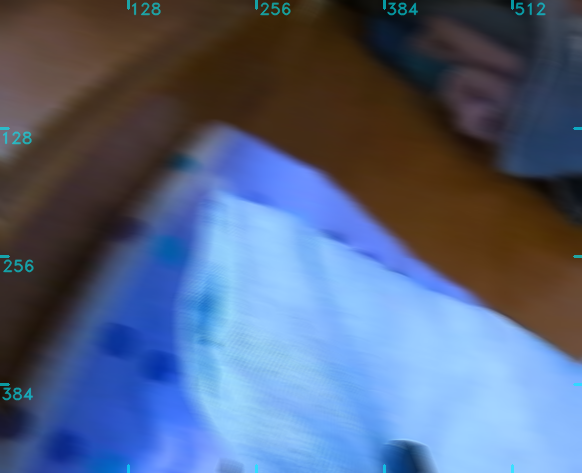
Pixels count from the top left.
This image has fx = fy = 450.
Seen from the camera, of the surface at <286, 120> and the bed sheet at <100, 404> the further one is the surface at <286, 120>.
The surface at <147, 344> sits 16 centimeters from the camera.
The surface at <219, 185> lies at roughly 22 centimeters from the camera.
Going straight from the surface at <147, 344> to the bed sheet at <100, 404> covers 3 centimeters.
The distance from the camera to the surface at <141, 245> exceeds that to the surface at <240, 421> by 10 centimeters.
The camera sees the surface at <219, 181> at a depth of 22 centimeters.
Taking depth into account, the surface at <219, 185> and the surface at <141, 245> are 5 centimeters apart.
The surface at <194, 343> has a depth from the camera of 13 centimeters.
